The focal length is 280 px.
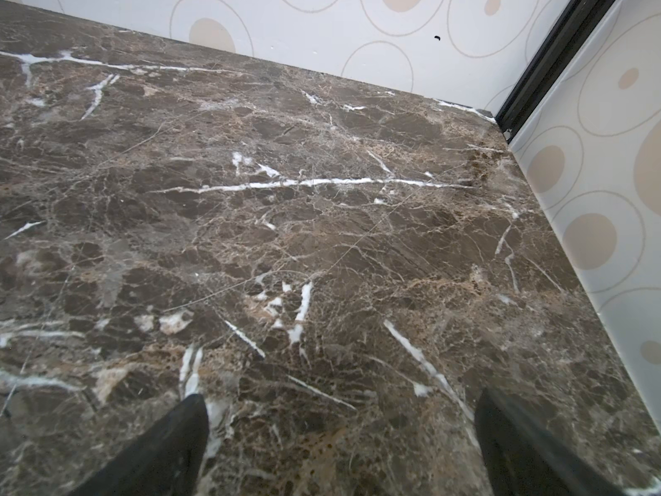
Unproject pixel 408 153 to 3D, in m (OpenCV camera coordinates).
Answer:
(0.082, -0.092, 0.290)

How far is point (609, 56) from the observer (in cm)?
29.1

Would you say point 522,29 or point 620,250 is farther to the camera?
point 522,29

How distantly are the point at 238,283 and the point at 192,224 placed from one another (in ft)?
0.180

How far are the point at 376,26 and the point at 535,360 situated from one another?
0.378 metres

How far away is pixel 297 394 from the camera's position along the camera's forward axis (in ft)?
0.497

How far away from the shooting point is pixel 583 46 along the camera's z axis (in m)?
0.319

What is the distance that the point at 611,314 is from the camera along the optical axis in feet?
0.863

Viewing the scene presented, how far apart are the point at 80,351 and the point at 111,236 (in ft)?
0.225

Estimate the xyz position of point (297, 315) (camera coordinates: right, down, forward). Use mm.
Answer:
(-20, 39, 175)

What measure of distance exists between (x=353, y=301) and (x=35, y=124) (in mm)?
273

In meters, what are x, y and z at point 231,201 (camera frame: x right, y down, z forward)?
(-0.074, -0.033, 0.216)

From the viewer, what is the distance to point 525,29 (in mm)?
338

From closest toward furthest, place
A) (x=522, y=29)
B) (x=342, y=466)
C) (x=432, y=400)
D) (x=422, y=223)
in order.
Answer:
(x=342, y=466), (x=432, y=400), (x=422, y=223), (x=522, y=29)

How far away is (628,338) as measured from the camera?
9.75 inches

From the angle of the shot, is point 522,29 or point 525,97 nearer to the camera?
point 522,29

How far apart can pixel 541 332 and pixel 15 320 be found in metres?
0.316

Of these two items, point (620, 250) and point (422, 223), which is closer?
point (422, 223)

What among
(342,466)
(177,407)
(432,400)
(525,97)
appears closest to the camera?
(177,407)

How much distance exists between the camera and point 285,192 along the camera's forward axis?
23.0 centimetres

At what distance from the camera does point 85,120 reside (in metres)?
0.237

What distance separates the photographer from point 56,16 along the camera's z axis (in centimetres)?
31.4

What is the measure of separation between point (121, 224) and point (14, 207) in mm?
62
